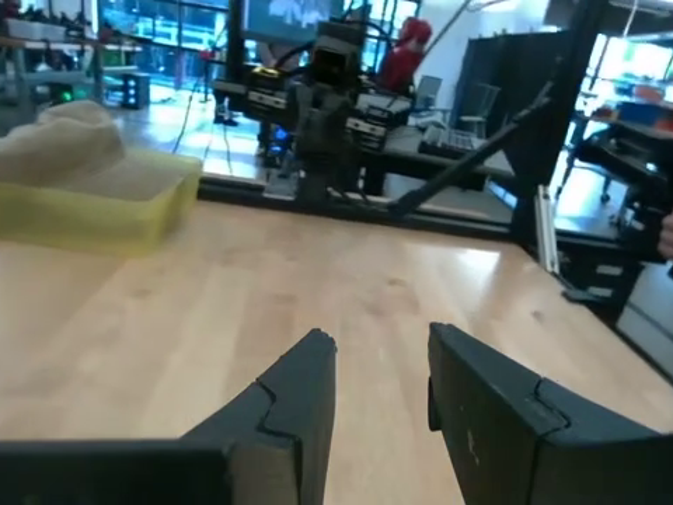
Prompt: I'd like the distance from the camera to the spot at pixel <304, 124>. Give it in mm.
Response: 496

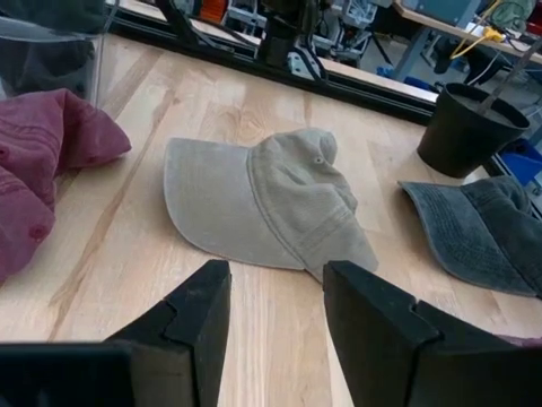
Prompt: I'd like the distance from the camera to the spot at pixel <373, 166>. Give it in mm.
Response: 500

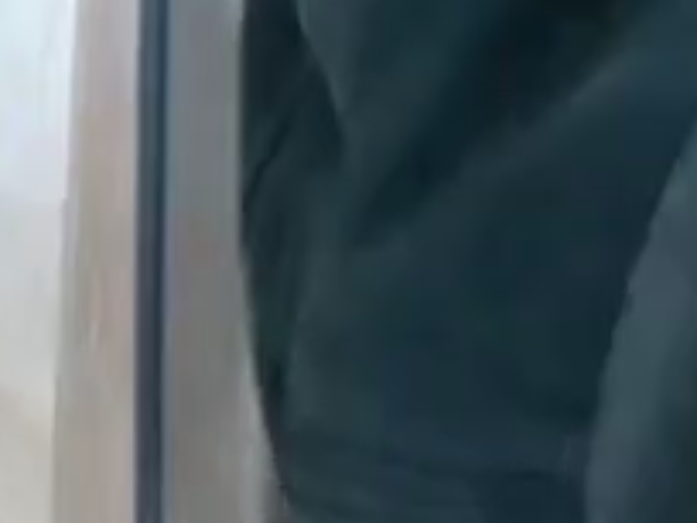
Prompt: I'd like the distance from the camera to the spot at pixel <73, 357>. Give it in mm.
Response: 280

